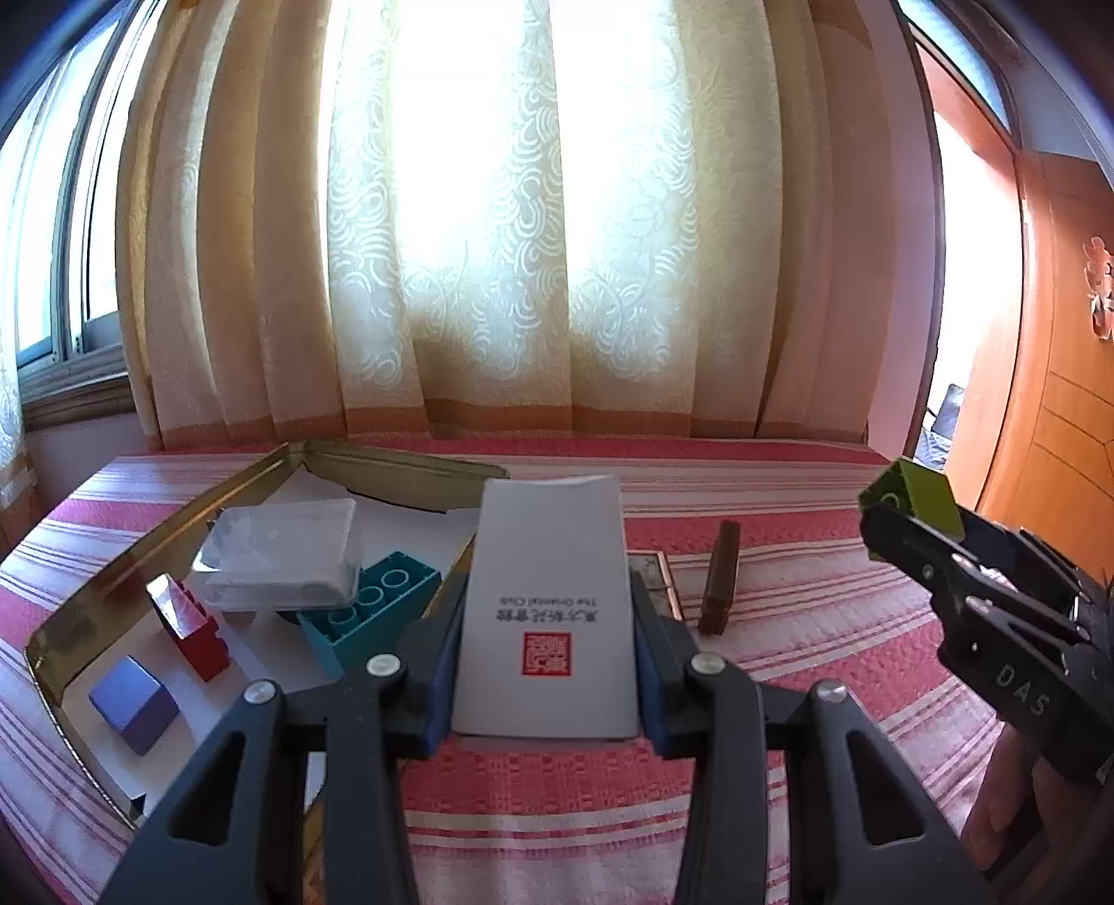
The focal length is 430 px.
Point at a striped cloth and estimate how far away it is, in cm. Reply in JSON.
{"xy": [801, 627], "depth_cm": 22.2}
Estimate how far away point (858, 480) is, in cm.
43.4
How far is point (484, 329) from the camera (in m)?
0.419
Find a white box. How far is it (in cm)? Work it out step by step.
Pixel: (547, 613)
Endpoints: (464, 607), (631, 607)
Span in pixels = 631 - 464 = 167 px
True span ≈ 4.0 cm
Distance from the camera = focal length × true span / span in pixels = 430 × 4.0 / 167 = 10.3 cm
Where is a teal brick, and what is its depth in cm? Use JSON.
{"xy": [370, 613], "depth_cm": 16.4}
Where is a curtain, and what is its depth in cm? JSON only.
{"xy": [523, 244], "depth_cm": 36.7}
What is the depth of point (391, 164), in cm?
32.2
